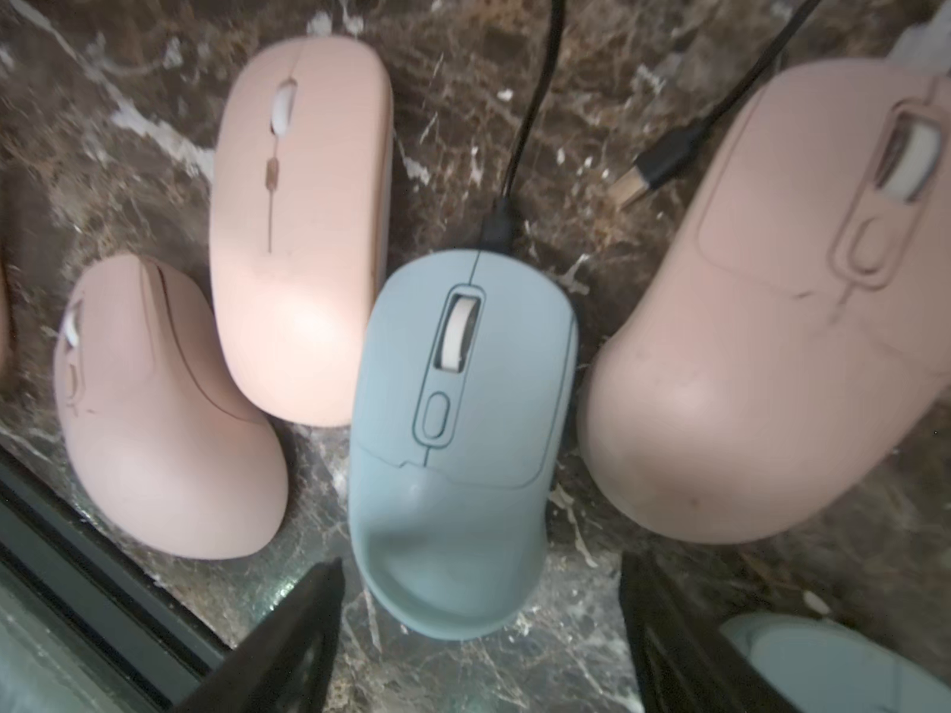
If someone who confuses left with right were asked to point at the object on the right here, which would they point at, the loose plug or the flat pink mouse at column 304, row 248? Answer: the flat pink mouse
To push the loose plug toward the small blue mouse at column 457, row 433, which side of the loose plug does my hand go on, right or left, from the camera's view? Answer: right
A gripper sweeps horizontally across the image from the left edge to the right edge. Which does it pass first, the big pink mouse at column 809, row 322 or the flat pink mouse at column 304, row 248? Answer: the flat pink mouse
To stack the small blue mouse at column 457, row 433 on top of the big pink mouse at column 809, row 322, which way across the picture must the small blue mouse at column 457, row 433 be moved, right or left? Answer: right
